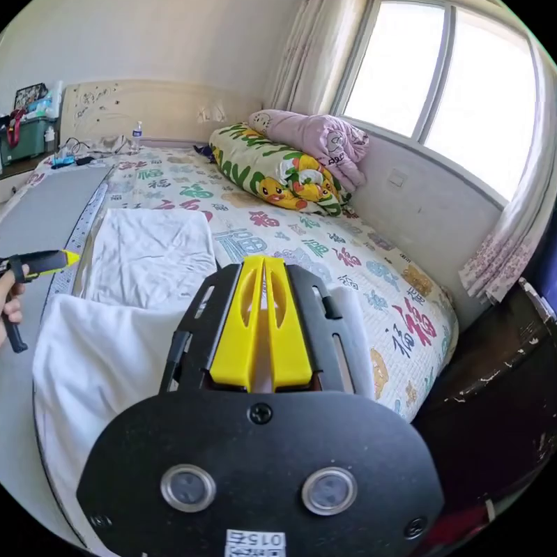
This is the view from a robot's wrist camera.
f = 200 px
Which one is more in the foreground, the spot at (394,376) or the spot at (422,244)?
[A] the spot at (394,376)
[B] the spot at (422,244)
-> A
Find the distance between the spot at (417,163) and the camera.
[A] 0.63 m
[B] 1.08 m
-> B
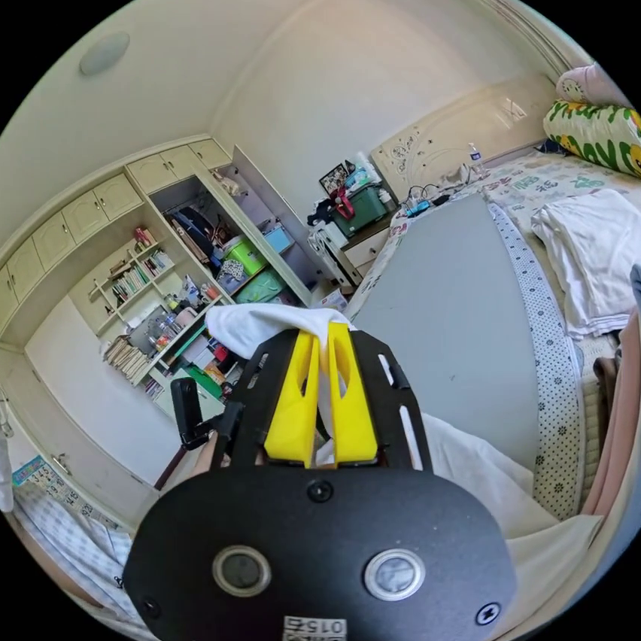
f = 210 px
Find the distance between the spot at (452,348) and the camera.
[A] 0.62 m
[B] 0.40 m
-> B
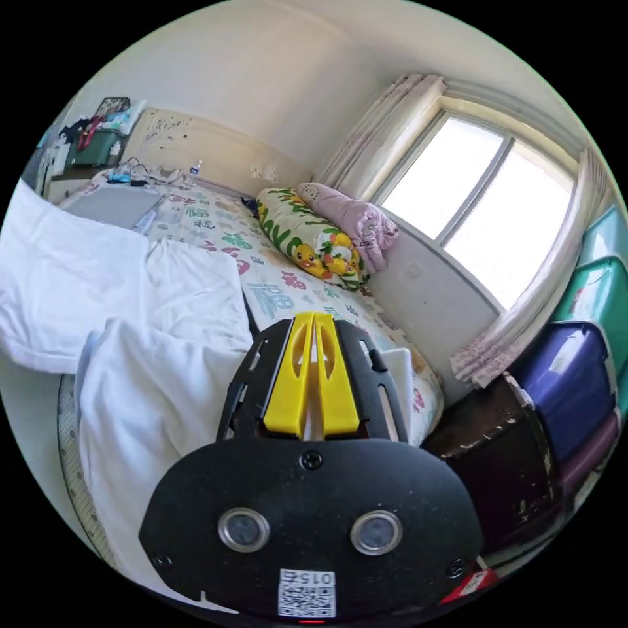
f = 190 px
Find the distance between the spot at (390,193) and the camera.
[A] 8.03 m
[B] 1.77 m
[C] 17.09 m
[D] 3.77 m
-> B
